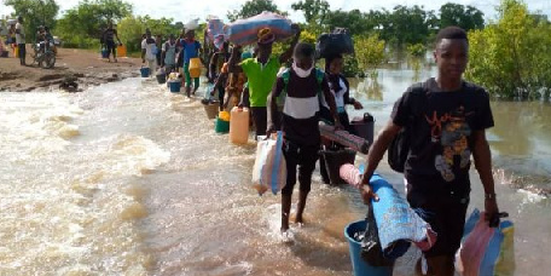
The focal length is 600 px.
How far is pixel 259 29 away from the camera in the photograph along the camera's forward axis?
274 inches

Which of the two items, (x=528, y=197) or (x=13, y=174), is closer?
(x=528, y=197)

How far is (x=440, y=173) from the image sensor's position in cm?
302

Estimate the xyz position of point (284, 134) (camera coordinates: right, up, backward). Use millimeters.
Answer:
(78, 26, -5075)

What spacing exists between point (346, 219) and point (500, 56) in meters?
10.8

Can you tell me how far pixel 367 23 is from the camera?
53892 millimetres

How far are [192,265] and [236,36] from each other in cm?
319

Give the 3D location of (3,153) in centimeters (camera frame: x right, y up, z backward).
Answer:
(-408, -22, -924)

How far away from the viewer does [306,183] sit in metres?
5.30

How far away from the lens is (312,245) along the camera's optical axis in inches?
201

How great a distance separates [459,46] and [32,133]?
9487 mm

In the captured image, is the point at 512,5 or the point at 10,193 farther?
the point at 512,5

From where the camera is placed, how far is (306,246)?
509 centimetres

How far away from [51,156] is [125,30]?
29285 mm

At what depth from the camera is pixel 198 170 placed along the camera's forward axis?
7862mm

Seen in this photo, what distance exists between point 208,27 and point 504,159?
231 inches

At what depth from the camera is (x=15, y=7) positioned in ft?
123

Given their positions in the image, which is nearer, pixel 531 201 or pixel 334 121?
pixel 334 121

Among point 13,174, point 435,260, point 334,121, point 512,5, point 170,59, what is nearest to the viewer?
point 435,260

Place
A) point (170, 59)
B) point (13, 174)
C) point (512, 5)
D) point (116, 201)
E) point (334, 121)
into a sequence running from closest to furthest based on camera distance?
point (334, 121) → point (116, 201) → point (13, 174) → point (512, 5) → point (170, 59)

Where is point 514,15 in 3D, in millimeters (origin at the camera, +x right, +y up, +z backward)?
(5829, 2996, -14231)

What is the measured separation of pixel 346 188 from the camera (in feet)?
22.6

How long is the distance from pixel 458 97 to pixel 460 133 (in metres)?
0.18
